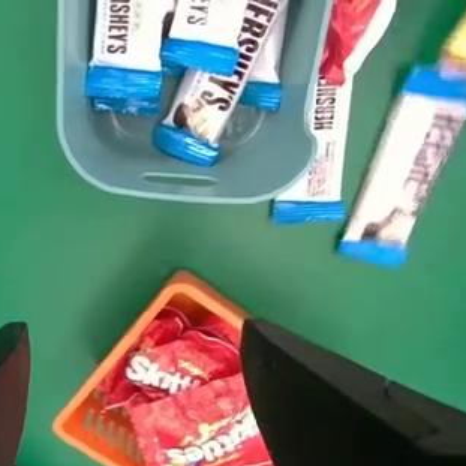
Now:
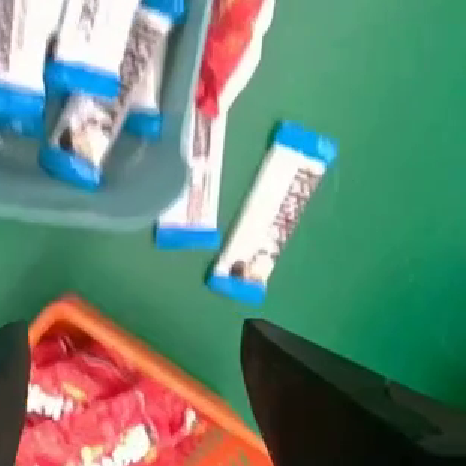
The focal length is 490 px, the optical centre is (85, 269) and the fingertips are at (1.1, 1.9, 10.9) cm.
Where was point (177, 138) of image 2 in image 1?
[299, 112]
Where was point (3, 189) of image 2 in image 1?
[122, 171]
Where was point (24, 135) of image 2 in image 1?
[139, 116]
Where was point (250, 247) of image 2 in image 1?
[384, 207]
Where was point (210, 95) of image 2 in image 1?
[335, 61]
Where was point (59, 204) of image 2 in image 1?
[177, 183]
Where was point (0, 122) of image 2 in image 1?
[116, 105]
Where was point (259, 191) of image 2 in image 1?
[389, 146]
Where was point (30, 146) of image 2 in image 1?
[145, 127]
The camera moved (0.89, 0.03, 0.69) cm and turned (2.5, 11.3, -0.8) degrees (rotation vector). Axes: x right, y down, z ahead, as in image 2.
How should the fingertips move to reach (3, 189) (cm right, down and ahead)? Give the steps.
Match in image 1: (122, 171)
Lens distortion: small
Without the rotation = (122, 171) rotated by (-2.5, -11.3, 0.8) degrees = (26, 193)
Disparity in x = 26 − 3 = 23 px
Pixels from centre = 26 − 85 = -59 px
Depth = (focal length × move right − pixels from centre × move ahead) / disparity = (490 × 0.89 − (-59) × 0.69) / 23 = (436.1 − (-40.71)) / 23 = 476.81 / 23 = 20.7 cm
Right of the camera = (x − centre x) × depth / focal length = (3 − 85) × 20.7 / 490 = -3.5 cm
Down from the camera = (y − centre y) × depth / focal length = (189 − 269) × 20.7 / 490 = -3.4 cm
Offset = (right, down, depth) − fingertips = (-3.5, -3.4, 20.7) − (1.1, 1.9, 10.9) = (-4.6, -5.3, 9.8) cm
Between the fingers? no
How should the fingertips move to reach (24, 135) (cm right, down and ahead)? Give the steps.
Match in image 1: (139, 116)
Lens distortion: small
Without the rotation = (139, 116) rotated by (-2.5, -11.3, 0.8) degrees = (44, 140)
Disparity in x = 44 − 24 = 20 px
Pixels from centre = 44 − 85 = -41 px
Depth = (focal length × move right − pixels from centre × move ahead) / disparity = (490 × 0.89 − (-41) × 0.69) / 20 = (436.1 − (-28.29)) / 20 = 464.39 / 20 = 23.2 cm
Right of the camera = (x − centre x) × depth / focal length = (24 − 85) × 23.2 / 490 = -2.9 cm
Down from the camera = (y − centre y) × depth / focal length = (135 − 269) × 23.2 / 490 = -6.3 cm
Offset = (right, down, depth) − fingertips = (-2.9, -6.3, 23.2) − (1.1, 1.9, 10.9) = (-4.0, -8.2, 12.3) cm
Between the fingers? no
